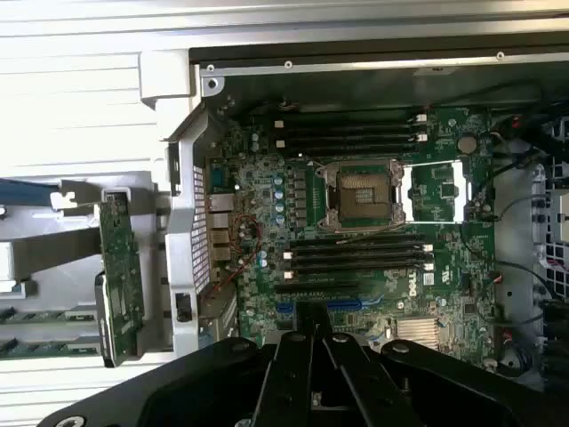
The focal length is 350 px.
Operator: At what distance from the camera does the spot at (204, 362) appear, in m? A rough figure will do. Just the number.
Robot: 0.09
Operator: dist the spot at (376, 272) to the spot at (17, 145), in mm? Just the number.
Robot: 430
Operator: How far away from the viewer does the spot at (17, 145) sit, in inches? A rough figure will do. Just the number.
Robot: 16
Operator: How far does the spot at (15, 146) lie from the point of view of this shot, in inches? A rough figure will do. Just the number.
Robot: 16
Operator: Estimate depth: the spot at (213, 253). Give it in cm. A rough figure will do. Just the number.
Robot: 36
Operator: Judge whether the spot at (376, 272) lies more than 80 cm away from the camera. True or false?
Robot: false
